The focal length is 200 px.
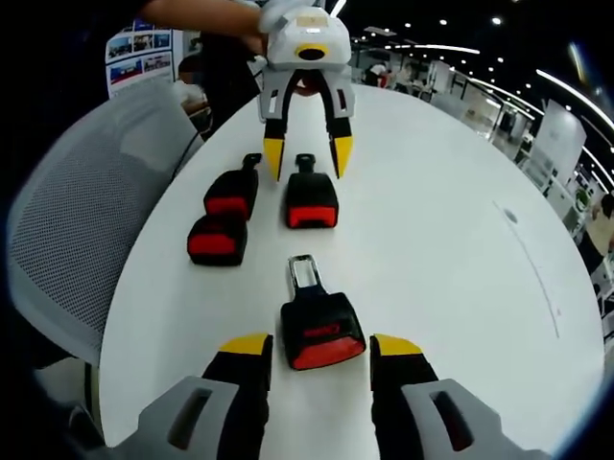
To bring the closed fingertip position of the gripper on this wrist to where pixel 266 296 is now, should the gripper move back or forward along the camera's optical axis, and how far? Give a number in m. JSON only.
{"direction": "forward", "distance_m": 0.033}

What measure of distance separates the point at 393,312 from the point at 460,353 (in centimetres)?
8.2

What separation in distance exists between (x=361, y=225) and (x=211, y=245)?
0.495 ft

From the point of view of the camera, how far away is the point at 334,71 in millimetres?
164

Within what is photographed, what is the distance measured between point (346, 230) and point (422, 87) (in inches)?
230.77

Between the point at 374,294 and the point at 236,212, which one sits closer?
the point at 374,294

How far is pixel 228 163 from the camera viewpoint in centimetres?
29.1

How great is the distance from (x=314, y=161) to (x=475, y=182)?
349 millimetres

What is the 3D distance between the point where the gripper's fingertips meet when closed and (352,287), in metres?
0.055

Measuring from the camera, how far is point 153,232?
0.193 metres

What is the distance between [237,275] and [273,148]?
0.442 feet

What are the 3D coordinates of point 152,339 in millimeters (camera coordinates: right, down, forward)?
(-140, 89, 118)

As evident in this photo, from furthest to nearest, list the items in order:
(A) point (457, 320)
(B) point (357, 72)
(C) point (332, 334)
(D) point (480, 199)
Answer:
(B) point (357, 72)
(D) point (480, 199)
(A) point (457, 320)
(C) point (332, 334)

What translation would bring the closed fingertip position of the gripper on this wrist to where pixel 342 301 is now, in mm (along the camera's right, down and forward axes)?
(16, -19, 6)

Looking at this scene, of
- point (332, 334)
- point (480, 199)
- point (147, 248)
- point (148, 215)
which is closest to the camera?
point (332, 334)

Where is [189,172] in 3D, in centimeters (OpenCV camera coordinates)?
(-20.3, -10.8, 27.7)

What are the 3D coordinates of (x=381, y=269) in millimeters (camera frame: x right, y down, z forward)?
(63, 30, 181)

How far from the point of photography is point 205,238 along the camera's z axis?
157 mm

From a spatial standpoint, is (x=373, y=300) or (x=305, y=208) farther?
(x=305, y=208)

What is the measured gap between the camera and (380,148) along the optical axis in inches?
13.95

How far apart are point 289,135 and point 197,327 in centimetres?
36.1

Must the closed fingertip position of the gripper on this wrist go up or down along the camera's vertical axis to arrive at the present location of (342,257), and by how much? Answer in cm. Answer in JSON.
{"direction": "up", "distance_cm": 4.3}

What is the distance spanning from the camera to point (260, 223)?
0.209 metres

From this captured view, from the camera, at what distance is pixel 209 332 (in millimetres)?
133

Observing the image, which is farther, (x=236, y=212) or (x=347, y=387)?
(x=236, y=212)

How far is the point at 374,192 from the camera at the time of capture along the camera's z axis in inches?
10.10

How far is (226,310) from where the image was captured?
147mm
